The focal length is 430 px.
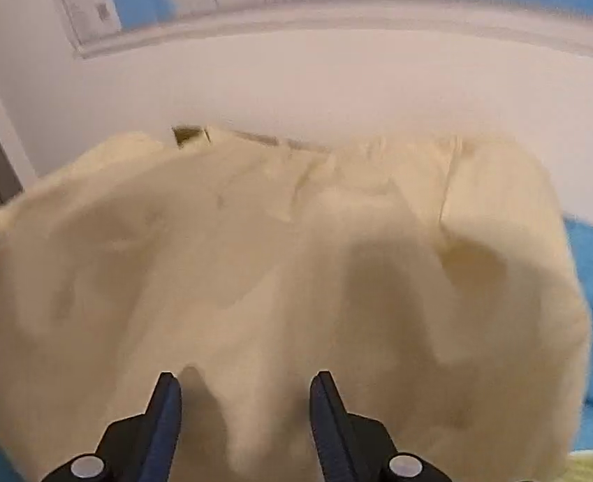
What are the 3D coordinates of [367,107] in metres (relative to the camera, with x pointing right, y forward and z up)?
(0.048, 0.272, 0.088)

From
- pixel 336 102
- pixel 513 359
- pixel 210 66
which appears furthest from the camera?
pixel 210 66

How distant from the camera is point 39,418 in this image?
13.3cm

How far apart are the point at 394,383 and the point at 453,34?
0.594 feet

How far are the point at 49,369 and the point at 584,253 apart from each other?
0.864 feet

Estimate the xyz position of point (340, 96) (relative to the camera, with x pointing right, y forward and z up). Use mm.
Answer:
(32, 282, 99)

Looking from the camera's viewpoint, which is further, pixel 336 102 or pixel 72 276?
pixel 336 102

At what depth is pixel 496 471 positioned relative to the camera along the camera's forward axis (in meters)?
0.103

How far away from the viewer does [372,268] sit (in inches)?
5.94

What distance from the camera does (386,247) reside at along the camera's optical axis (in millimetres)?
156

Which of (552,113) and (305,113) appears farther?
(305,113)

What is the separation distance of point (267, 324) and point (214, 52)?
11.12 inches

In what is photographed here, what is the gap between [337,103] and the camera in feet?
0.942

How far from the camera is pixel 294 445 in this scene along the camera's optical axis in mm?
117

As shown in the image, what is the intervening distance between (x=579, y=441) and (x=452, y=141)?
0.524 feet

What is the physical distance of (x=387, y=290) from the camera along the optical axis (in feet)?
0.476

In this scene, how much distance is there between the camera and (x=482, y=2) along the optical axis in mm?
179

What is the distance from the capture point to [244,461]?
113 millimetres

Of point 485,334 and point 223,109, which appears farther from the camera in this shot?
point 223,109

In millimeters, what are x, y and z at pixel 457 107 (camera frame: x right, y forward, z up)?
(93, 226, 77)

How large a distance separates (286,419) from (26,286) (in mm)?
155

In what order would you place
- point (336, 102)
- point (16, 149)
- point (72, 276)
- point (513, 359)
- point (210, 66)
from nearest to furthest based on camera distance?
point (513, 359) < point (72, 276) < point (336, 102) < point (210, 66) < point (16, 149)

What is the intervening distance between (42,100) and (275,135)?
0.625 meters
